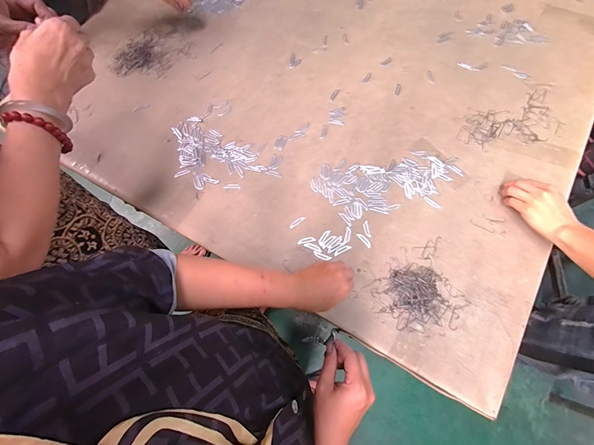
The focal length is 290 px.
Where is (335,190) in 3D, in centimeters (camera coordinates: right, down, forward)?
(8.0, -6.7, 59.0)

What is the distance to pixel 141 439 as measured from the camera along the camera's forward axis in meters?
0.182

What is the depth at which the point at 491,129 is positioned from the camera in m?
0.622

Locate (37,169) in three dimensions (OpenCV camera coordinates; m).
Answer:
(-0.284, -0.057, 0.312)

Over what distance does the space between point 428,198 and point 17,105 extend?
0.630m

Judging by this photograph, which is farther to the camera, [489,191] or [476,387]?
[489,191]

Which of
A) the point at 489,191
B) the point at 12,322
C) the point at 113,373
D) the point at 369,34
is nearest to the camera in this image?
the point at 12,322

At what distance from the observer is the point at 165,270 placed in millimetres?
343

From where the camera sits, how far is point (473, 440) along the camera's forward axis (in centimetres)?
115.1

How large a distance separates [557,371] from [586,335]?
11.4 cm

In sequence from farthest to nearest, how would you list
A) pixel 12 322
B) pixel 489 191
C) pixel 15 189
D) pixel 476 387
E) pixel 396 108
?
pixel 396 108, pixel 489 191, pixel 476 387, pixel 15 189, pixel 12 322

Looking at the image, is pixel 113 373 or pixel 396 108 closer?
pixel 113 373

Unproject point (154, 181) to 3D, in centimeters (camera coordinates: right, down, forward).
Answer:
(-30.7, -8.9, 62.0)

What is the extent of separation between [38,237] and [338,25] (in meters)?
0.793

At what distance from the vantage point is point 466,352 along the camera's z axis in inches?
19.23

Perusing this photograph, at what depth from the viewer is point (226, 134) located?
0.643 m

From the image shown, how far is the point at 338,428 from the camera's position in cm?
33.1

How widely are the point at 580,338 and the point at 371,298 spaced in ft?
1.376

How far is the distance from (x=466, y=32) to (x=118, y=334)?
3.066ft

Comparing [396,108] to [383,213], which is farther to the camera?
[396,108]

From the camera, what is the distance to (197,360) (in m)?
0.266

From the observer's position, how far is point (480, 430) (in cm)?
115.8

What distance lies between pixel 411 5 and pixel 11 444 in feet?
3.362
